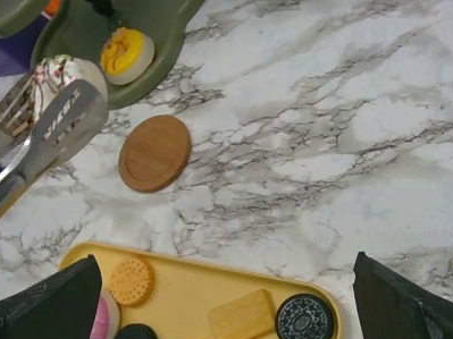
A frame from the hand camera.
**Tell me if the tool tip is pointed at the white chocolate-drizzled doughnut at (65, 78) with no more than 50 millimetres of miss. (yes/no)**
no

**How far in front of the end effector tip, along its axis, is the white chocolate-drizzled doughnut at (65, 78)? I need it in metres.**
0.196

